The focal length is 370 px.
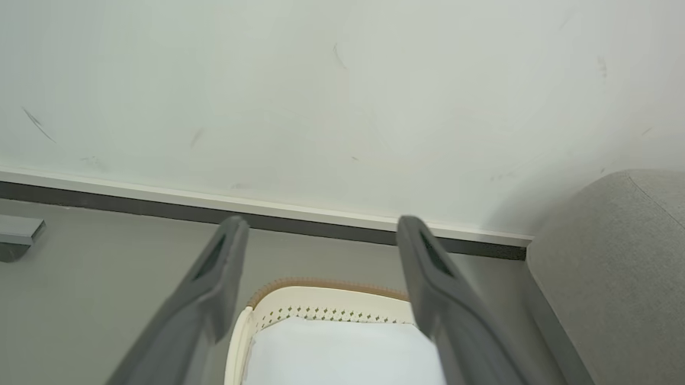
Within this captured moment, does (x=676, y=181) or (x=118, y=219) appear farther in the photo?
(x=118, y=219)

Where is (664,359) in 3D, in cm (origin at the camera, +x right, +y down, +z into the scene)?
(38.4, 20.0, 45.2)

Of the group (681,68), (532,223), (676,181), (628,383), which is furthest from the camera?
(532,223)

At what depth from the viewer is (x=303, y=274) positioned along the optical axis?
702 mm

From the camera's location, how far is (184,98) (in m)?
0.59

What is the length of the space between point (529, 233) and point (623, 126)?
0.910 ft

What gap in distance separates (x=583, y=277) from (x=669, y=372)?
0.16 m

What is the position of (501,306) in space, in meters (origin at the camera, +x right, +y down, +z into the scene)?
(0.316, 0.228, 0.757)

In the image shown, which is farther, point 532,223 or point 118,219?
point 532,223

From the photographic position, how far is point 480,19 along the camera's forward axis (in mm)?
565

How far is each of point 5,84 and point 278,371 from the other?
2.019 feet

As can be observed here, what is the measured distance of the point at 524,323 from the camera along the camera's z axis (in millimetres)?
736

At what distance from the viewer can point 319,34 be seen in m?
0.56

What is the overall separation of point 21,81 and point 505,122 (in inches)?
31.82

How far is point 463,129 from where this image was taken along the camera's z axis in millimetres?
677

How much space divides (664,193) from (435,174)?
0.33 m

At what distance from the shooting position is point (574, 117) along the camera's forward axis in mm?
681

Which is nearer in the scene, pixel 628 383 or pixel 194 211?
pixel 628 383

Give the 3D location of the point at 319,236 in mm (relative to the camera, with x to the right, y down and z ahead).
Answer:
(-49, 94, 792)

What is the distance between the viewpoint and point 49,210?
666mm

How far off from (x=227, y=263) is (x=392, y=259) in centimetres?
72.8

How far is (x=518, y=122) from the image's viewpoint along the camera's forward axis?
0.68m

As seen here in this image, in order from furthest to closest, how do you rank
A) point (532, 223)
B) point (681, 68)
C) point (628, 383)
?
1. point (532, 223)
2. point (681, 68)
3. point (628, 383)
